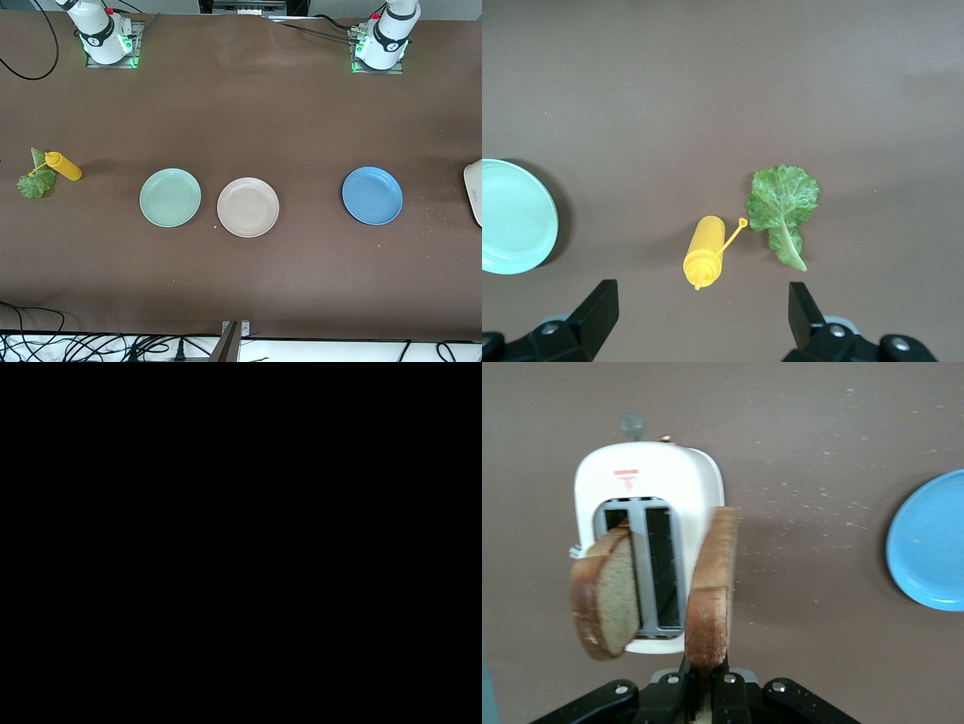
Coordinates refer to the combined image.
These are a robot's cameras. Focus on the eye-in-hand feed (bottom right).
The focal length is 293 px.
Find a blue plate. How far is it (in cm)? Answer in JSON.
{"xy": [930, 544], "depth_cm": 41.0}
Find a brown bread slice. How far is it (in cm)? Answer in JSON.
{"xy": [711, 589], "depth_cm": 13.5}
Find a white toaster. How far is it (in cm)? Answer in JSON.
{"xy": [649, 475], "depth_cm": 26.6}
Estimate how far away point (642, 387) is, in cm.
39.9
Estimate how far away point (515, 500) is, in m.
0.456
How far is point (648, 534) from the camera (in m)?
0.288
